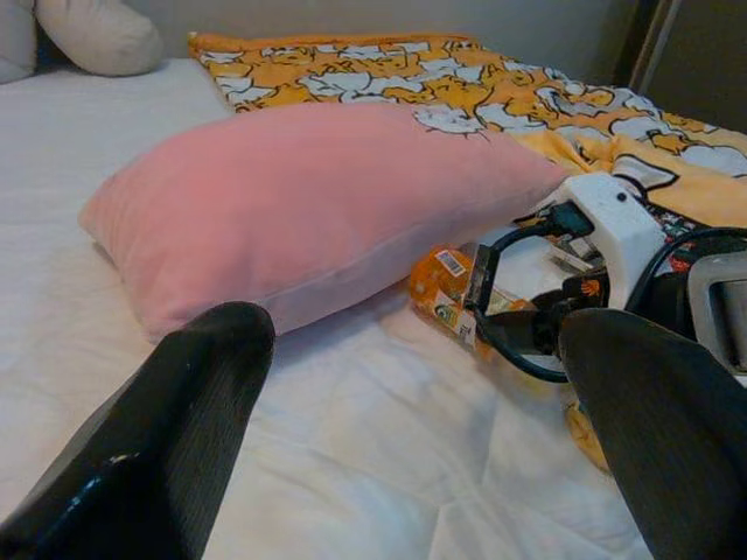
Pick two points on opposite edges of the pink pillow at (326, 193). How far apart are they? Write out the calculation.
Real span: about 30.0 cm
Edge pixels: (124, 280), (464, 134)
Span in the image = sqrt((464 - 124)^2 + (280 - 134)^2) = 370 px
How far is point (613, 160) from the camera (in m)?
0.612
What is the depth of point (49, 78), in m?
0.896
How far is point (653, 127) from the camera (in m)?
0.828
